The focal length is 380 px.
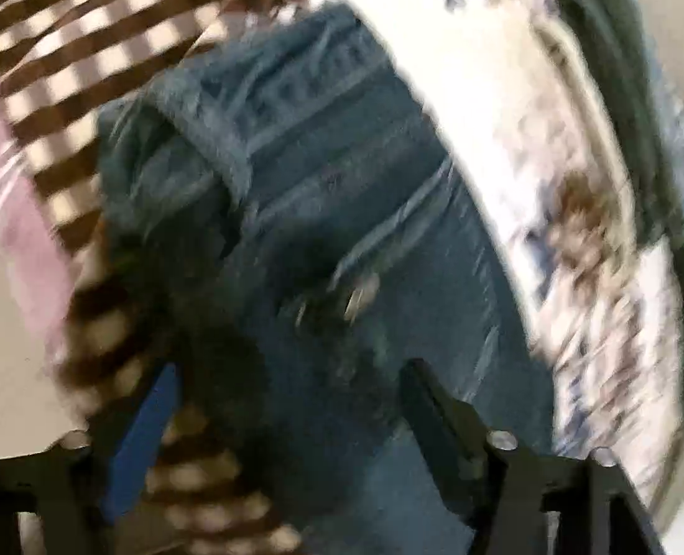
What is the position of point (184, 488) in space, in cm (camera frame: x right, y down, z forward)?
(-7.5, 10.9, 16.0)

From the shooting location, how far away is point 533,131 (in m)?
0.281

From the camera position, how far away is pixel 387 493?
165 mm

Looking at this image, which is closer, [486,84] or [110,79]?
[110,79]

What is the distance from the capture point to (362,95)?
0.153 meters

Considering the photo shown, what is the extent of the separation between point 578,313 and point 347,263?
0.279 metres

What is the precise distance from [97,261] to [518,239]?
0.264m

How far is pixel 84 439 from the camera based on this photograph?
0.199 ft

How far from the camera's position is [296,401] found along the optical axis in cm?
14.2

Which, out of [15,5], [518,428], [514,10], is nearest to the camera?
[15,5]

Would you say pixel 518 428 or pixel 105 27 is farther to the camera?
pixel 518 428

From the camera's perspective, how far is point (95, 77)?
133 mm

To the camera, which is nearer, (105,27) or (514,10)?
(105,27)

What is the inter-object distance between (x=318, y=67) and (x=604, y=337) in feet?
1.292

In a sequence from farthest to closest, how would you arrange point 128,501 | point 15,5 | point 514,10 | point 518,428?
point 514,10 → point 518,428 → point 15,5 → point 128,501

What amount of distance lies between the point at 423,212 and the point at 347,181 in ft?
0.134

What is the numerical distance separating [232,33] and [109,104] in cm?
7.2

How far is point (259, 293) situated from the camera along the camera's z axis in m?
0.132

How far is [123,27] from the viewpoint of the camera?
0.447ft

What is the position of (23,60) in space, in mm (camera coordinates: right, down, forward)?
(-154, -109, 116)

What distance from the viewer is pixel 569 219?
30.2cm

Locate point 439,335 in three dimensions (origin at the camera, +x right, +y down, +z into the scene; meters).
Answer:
(0.047, 0.028, 0.176)

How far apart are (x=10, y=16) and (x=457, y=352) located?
307 mm
